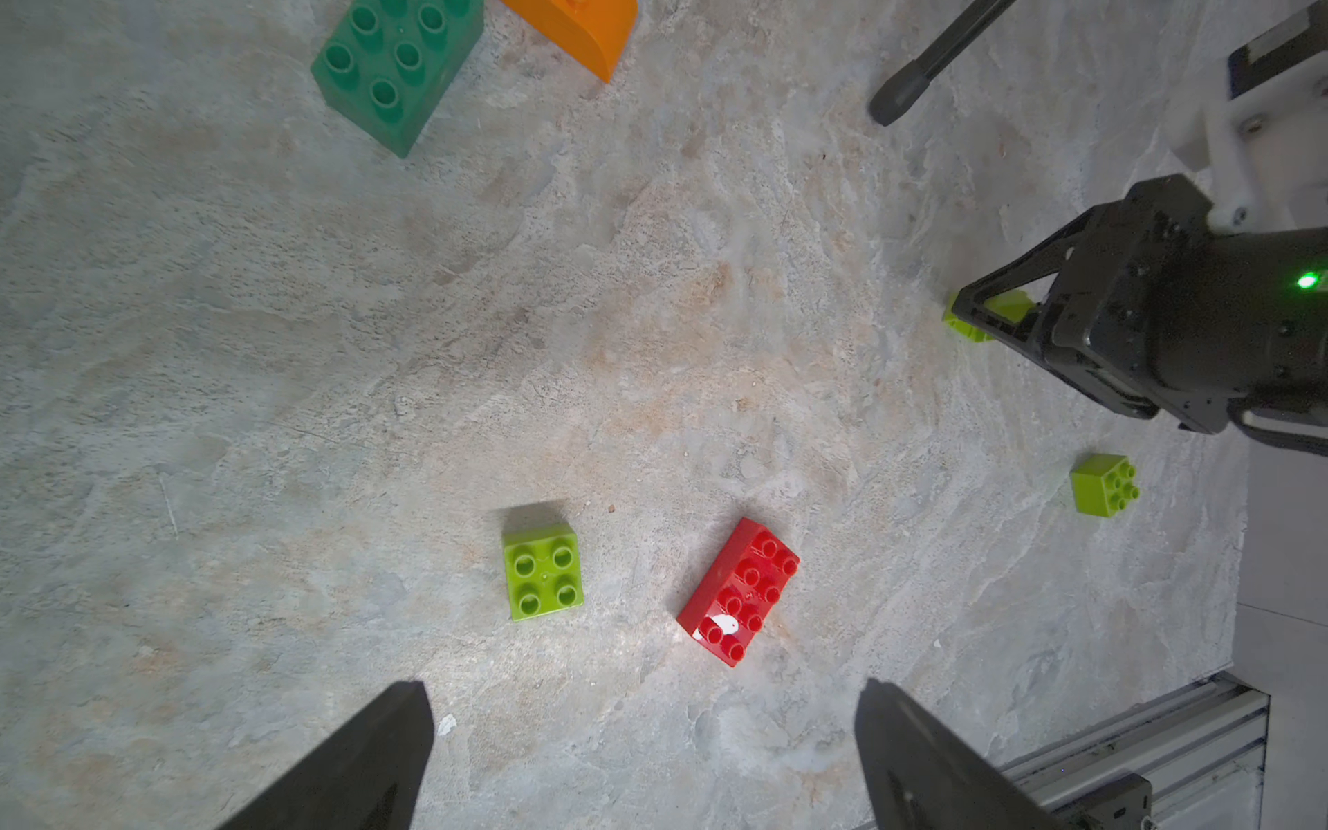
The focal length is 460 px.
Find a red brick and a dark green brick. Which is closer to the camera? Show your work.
Red brick: pixel (738, 589), depth: about 23.0 cm
Dark green brick: pixel (395, 63), depth: about 16.6 cm
Compare the depths: 16.6 < 23.0
Answer: dark green brick
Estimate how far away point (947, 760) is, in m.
0.07
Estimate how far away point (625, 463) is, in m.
0.22
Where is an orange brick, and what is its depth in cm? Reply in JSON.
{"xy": [575, 29], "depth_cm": 18.9}
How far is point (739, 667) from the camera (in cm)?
25.5
